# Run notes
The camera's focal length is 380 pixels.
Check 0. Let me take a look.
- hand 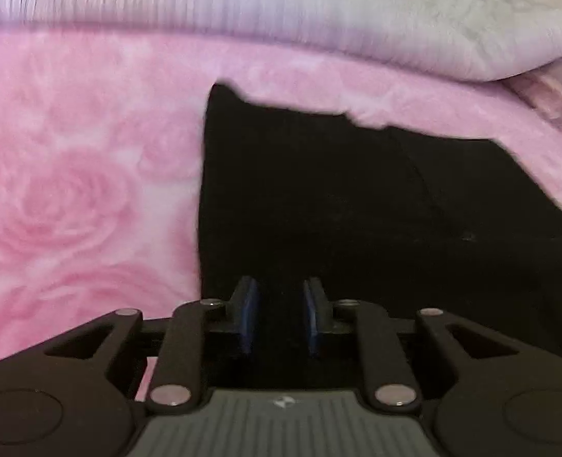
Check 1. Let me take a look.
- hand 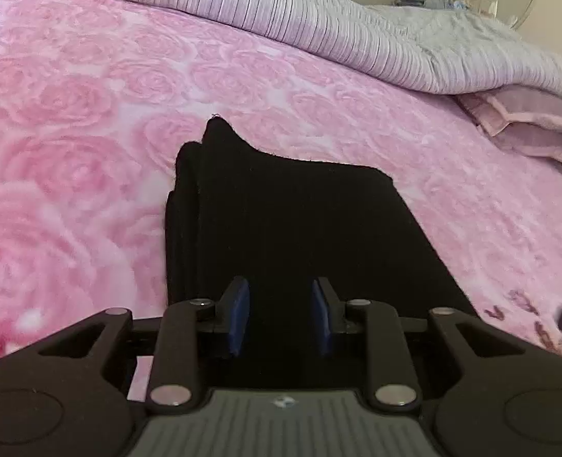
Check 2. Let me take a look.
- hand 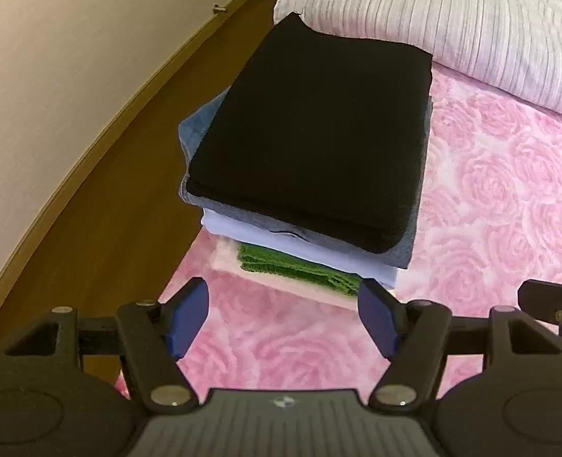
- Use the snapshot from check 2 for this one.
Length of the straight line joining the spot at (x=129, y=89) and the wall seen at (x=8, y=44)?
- 59.6 centimeters
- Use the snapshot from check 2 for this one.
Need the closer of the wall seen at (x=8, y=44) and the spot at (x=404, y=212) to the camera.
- The spot at (x=404, y=212)
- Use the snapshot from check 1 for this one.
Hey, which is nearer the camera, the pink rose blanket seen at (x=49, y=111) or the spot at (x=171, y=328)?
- The spot at (x=171, y=328)
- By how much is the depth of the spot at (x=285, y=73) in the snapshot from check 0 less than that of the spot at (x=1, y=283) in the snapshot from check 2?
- 52.2 centimeters
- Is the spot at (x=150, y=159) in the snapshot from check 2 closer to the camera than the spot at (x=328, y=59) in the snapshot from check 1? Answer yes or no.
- No
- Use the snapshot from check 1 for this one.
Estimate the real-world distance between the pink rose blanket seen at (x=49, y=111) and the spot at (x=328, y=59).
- 64.3 centimeters
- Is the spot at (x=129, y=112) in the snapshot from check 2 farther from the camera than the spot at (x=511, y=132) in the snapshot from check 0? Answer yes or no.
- Yes
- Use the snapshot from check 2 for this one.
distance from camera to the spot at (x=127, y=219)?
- 121.6 centimeters
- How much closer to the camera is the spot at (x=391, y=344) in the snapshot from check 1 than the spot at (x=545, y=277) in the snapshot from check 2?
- 39.1 centimeters
